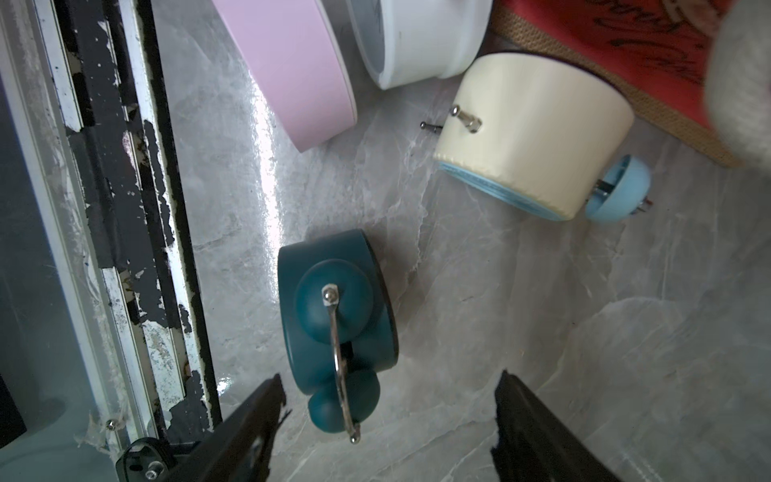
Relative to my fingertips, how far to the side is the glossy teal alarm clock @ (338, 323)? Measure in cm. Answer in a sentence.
I need to move sideways to line up with the glossy teal alarm clock @ (338, 323), and the move is 2.0 cm left.
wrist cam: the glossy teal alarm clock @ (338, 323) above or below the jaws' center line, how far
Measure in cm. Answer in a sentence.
To bring the jaws onto the glossy teal alarm clock @ (338, 323) vertically in the wrist view, the gripper should travel 0.5 cm up.
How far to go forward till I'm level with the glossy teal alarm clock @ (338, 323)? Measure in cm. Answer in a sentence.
Projected onto the approach axis, the distance from the fingertips to the glossy teal alarm clock @ (338, 323) comes to 2.7 cm.
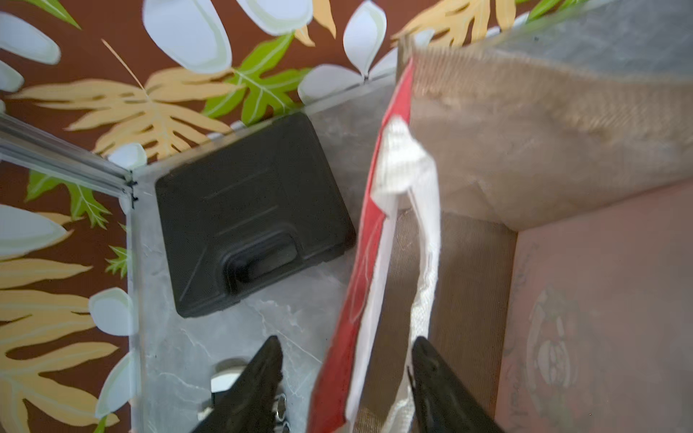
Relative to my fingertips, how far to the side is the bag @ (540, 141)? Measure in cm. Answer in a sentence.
I need to move sideways to line up with the bag @ (540, 141), and the move is 12.4 cm right.
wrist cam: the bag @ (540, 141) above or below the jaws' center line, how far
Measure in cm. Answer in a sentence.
To bring the jaws onto the bag @ (540, 141) vertically in the wrist view, the gripper should travel 5.7 cm up.
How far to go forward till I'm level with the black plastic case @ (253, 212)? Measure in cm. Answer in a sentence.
Projected onto the approach axis, the distance from the fingertips to the black plastic case @ (253, 212) comes to 20.7 cm.
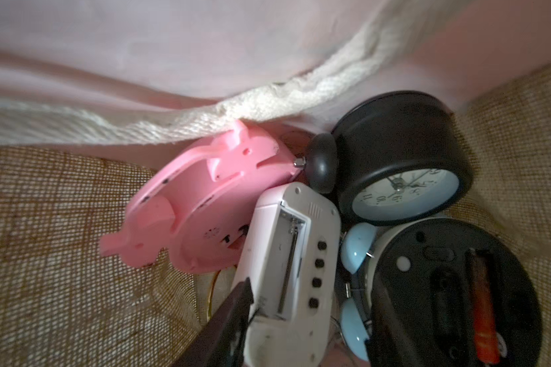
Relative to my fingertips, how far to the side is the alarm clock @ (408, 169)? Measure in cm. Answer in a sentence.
I need to move sideways to line up with the alarm clock @ (408, 169), and the move is 5.4 cm right.
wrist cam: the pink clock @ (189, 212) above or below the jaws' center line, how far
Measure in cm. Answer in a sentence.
To bring the jaws onto the pink clock @ (189, 212) vertically in the wrist view, the gripper should travel 1.5 cm up.
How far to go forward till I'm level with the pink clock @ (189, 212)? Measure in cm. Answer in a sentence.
Projected onto the approach axis, the distance from the fingertips to the pink clock @ (189, 212) comes to 3.2 cm.
